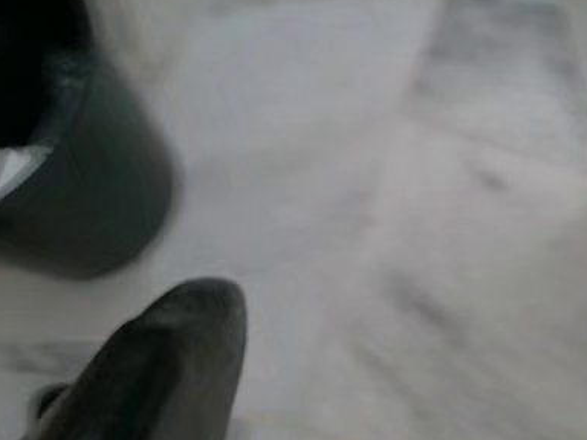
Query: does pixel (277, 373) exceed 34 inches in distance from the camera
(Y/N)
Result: N.
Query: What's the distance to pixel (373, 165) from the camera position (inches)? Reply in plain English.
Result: Seen from the camera, pixel (373, 165) lies at a depth of 28.4 inches.
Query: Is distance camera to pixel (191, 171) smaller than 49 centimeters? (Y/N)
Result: N.
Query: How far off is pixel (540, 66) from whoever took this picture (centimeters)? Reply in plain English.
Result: Pixel (540, 66) sits 74.5 centimeters from the camera.
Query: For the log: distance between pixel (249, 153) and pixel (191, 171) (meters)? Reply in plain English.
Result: From pixel (249, 153) to pixel (191, 171) it is 0.073 meters.
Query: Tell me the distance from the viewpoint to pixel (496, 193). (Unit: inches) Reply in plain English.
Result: Looking through the camera, pixel (496, 193) is about 27.1 inches away.
